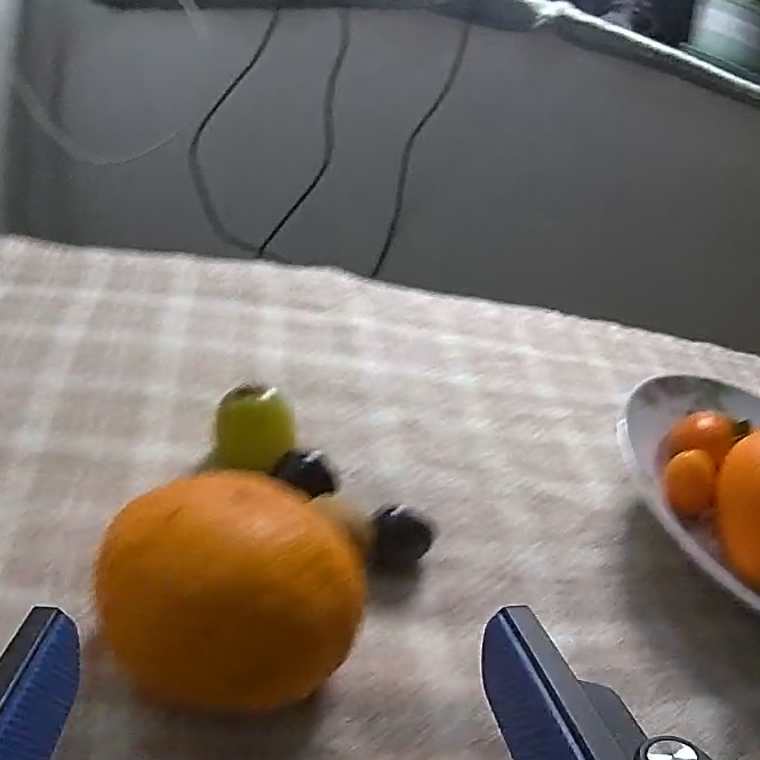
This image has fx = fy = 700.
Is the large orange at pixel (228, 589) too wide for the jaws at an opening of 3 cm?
Yep
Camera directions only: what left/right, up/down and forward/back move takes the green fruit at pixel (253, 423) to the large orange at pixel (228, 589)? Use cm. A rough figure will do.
Left: 0 cm, down: 4 cm, back: 10 cm
